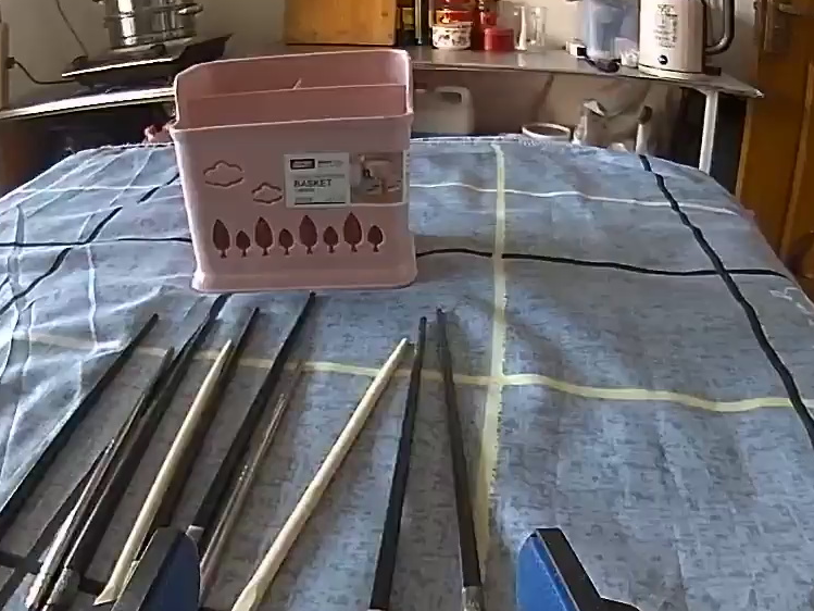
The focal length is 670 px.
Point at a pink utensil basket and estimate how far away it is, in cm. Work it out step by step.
Position in the image: (288, 148)
Edges: (180, 174), (406, 168)
Apparent size = sqrt((406 - 180)^2 + (174 - 168)^2) = 226 px
True size ≈ 13.9 cm
Depth = focal length * true size / apparent size = 670 * 13.9 / 226 = 41.2 cm
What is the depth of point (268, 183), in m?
0.393
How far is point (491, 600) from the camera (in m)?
0.216
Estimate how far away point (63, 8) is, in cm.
163.6
